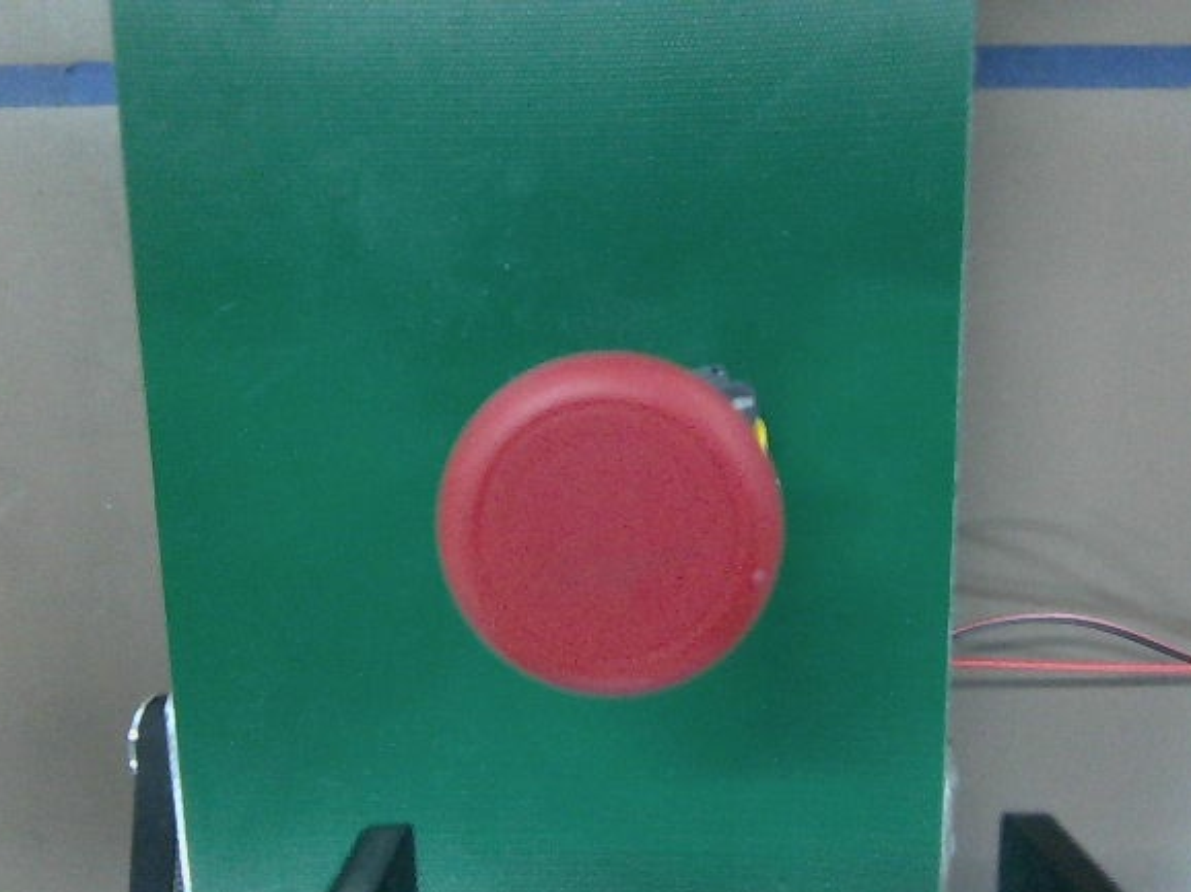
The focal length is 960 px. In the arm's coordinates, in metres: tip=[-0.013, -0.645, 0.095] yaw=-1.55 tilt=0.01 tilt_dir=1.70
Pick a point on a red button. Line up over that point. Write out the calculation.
Red button: at (610, 499)
Where the gripper would land: (693, 781)
Error right in the image ≈ -0.013 m
Error up in the image ≈ 0.059 m
Image right, in the arm's axes = (cos(yaw), sin(yaw)) = (cos(-1.55), sin(-1.55)) = (0.021, -1.000)
Image up, in the arm's axes = (-sin(yaw), cos(yaw)) = (1.000, 0.021)
Move = error right * image right + error up * image up = -0.013 * (0.021, -1.000) + 0.059 * (1.000, 0.021) = (0.059, 0.014) m
Target = tip + move = (-0.013, -0.645) + (0.059, 0.014) = (0.046, -0.631) m
Distance to move = sqrt(0.059^2 + 0.014^2) = 0.061 m
Lined up already (within 0.02 m)? 0.061 >= 0.02, so no
